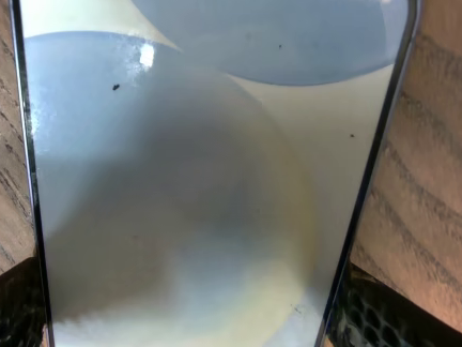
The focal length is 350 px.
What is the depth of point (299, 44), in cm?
6.5
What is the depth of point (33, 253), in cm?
9.6
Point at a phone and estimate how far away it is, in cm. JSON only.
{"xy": [211, 69], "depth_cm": 6.7}
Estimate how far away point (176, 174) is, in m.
0.074
